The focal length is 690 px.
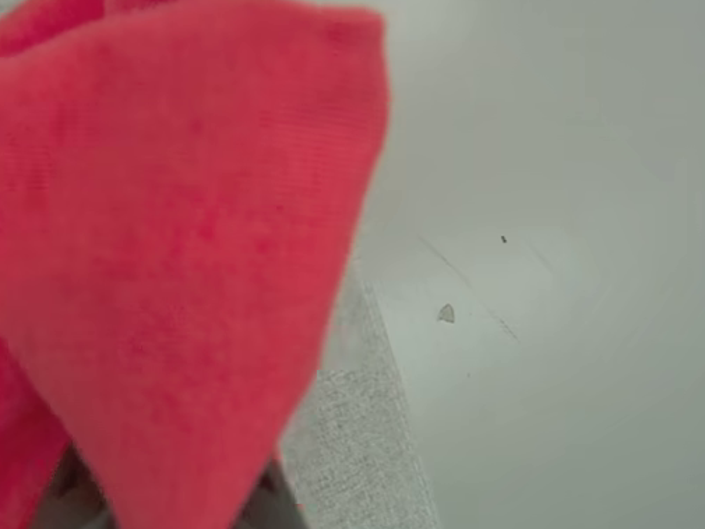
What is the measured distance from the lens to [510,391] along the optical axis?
0.59 meters

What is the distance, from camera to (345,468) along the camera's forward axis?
0.26 metres

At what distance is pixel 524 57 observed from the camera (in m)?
0.64

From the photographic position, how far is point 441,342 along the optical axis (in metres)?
0.57

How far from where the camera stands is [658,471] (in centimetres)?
64.4

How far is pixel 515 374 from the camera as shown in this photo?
0.59 meters

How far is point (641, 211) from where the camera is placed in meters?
0.67

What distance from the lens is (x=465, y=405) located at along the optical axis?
572 millimetres

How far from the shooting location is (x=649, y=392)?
65.0cm
